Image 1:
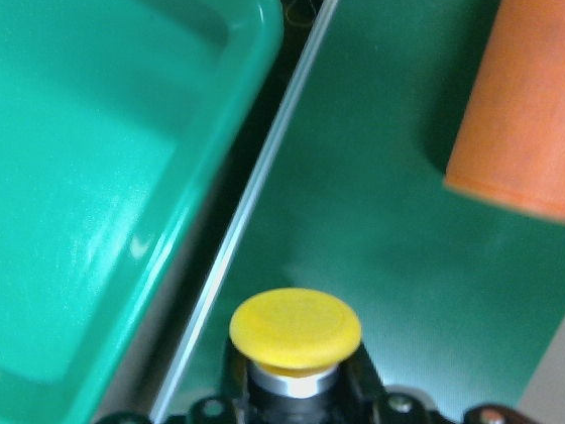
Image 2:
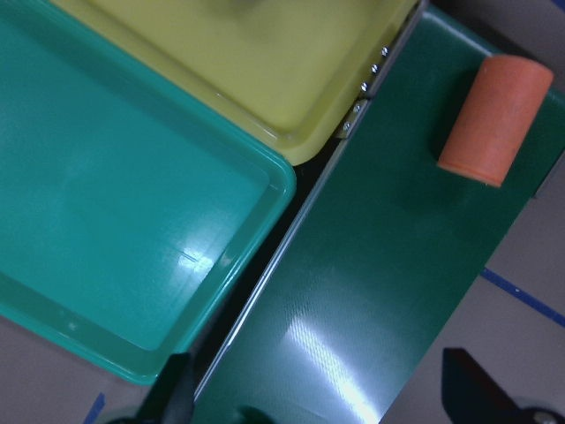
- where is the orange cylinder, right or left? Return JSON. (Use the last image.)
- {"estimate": "right"}
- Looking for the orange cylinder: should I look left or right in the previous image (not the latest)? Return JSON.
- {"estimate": "right"}
